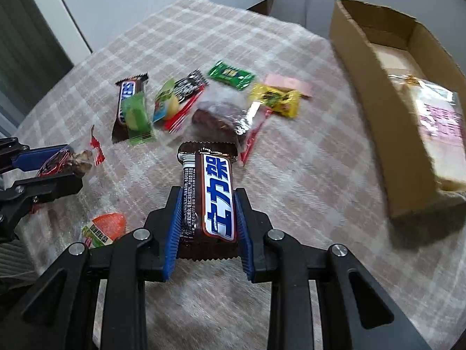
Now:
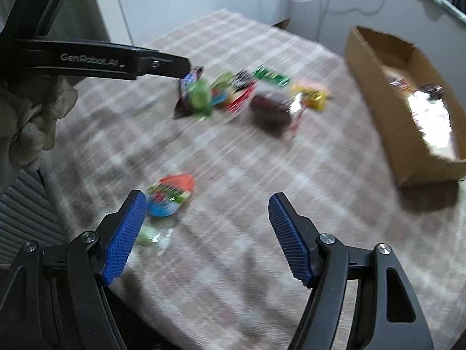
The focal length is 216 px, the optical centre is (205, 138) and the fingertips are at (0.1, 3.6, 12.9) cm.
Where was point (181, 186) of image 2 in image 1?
[110, 229]
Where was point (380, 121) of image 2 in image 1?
[373, 127]
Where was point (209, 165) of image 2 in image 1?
[143, 201]
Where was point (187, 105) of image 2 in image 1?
[124, 126]
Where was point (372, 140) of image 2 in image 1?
[361, 155]
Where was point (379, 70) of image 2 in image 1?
[372, 56]
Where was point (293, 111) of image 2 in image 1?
[245, 126]
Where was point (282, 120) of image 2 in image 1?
[233, 139]
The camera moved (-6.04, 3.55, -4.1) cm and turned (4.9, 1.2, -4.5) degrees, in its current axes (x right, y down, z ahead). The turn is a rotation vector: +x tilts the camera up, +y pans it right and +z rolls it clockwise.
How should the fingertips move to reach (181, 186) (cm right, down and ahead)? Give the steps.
In image 1: (110, 229)
Lens distortion: too large to triangulate
Depth by eye: about 17.2 cm
Right of the camera = (x - centre x) * depth / focal length = (181 - 205) * 17.2 / 216 = -1.9 cm
Down from the camera = (y - centre y) * depth / focal length = (186 - 138) * 17.2 / 216 = 3.8 cm
Offset = (right, down, depth) - fingertips = (-1.9, 3.8, 17.2) - (0.1, 3.6, 12.9) = (-2.0, 0.2, 4.3) cm
Between the fingers? no
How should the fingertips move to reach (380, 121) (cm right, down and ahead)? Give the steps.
In image 1: (373, 127)
Lens distortion: too large to triangulate
Depth by eye: about 19.5 cm
Right of the camera: about 21.1 cm
Down from the camera: about -2.1 cm
Offset = (right, down, depth) - fingertips = (21.1, -2.1, 19.5) - (0.1, 3.6, 12.9) = (21.0, -5.7, 6.6) cm
Between the fingers? no
